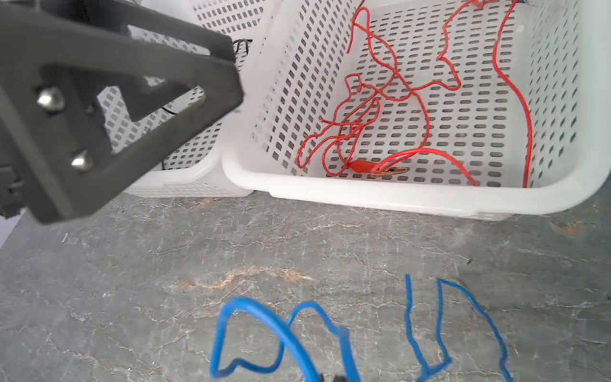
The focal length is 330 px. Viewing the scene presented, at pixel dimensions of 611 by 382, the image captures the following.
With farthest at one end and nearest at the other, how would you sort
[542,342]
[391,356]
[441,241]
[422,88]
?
[422,88]
[441,241]
[391,356]
[542,342]

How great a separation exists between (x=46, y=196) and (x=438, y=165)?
0.930 feet

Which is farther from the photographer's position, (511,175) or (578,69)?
(511,175)

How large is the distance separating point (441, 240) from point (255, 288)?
0.617 ft

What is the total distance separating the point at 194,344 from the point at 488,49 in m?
0.42

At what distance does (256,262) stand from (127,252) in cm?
20.9

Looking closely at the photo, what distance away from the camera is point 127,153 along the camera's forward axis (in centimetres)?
13.1

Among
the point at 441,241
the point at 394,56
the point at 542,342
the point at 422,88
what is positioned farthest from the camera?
the point at 394,56

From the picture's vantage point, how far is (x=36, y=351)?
1.428 ft

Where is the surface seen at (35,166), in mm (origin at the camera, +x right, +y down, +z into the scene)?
(-91, -7, 118)

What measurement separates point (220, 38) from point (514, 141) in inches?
9.92

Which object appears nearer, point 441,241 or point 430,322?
point 430,322

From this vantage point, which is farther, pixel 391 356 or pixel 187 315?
pixel 187 315

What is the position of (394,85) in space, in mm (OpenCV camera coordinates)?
(103, -111, 370)

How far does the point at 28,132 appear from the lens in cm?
11.3

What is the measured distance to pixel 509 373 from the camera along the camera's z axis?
0.21 m

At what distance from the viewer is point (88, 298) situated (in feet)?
1.44

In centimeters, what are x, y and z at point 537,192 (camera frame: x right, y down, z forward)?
(12.2, 0.1, 16.3)

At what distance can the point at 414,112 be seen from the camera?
1.132ft

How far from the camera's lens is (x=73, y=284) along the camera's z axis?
465 mm

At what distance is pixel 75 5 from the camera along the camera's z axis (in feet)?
0.58

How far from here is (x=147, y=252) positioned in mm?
431

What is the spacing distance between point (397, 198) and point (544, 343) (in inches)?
5.83
